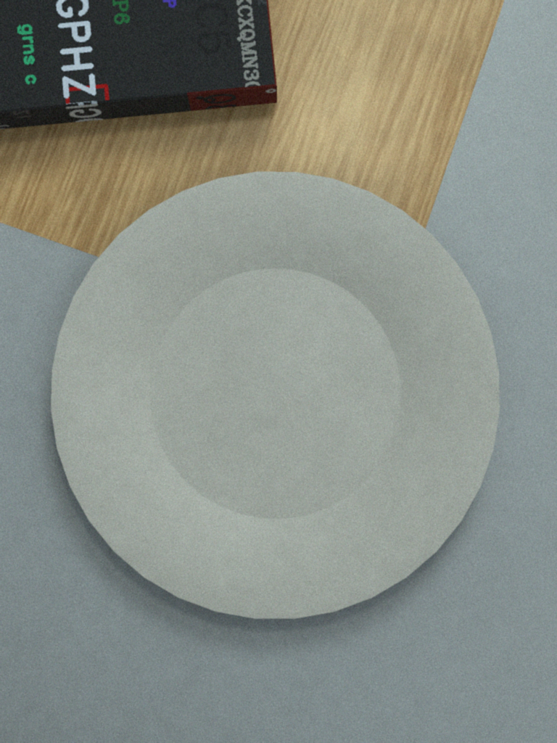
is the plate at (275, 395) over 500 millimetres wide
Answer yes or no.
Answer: No
